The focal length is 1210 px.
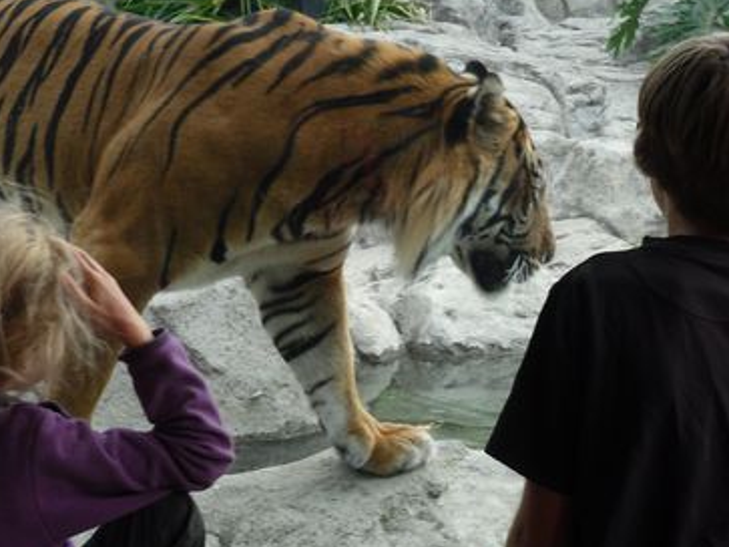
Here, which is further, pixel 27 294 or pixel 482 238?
pixel 482 238

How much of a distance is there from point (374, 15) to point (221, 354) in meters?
0.84

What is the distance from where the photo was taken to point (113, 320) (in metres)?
1.11

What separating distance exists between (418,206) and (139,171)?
0.47 metres

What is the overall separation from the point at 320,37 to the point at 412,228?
0.37 metres

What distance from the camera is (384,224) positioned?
2.09 metres

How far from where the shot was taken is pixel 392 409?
8.34 ft

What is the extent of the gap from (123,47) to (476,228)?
69 cm

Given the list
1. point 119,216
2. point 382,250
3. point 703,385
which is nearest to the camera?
point 703,385

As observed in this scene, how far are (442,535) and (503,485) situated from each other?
0.20 meters

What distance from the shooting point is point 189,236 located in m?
1.98

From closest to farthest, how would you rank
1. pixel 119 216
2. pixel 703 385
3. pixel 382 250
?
pixel 703 385 → pixel 119 216 → pixel 382 250

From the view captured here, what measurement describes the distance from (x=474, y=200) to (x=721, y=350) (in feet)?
3.93

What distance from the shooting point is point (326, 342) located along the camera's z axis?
2.34 meters

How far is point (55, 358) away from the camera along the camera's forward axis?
109 cm

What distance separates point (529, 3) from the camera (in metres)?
3.38

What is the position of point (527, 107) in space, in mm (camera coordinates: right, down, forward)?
(392, -399, 2916)

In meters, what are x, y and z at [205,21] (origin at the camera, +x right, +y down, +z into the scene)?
(-0.24, -0.39, 1.90)

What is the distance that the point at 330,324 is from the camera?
2334 millimetres

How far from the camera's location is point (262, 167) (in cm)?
198

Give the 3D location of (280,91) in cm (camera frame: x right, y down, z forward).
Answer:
(-14, -30, 200)

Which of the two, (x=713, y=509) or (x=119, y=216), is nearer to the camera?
(x=713, y=509)

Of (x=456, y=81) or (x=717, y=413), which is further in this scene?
(x=456, y=81)
